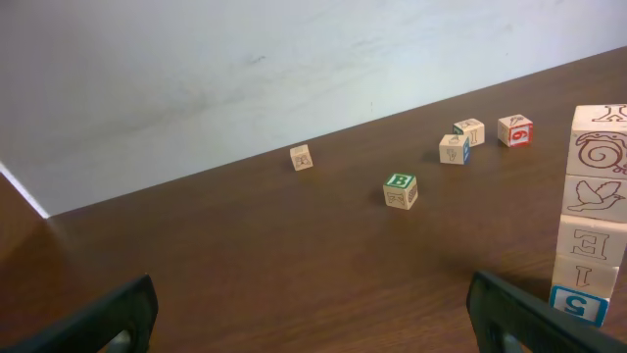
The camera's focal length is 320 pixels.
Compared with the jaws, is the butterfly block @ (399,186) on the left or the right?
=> Going by the photo, right.
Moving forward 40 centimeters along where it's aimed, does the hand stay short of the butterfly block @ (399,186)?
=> No
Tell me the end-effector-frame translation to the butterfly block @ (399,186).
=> The gripper should go 9.9 centimeters right, 10.1 centimeters down and 25.8 centimeters forward.
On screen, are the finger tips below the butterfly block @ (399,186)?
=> Yes.
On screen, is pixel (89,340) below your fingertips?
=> Yes.
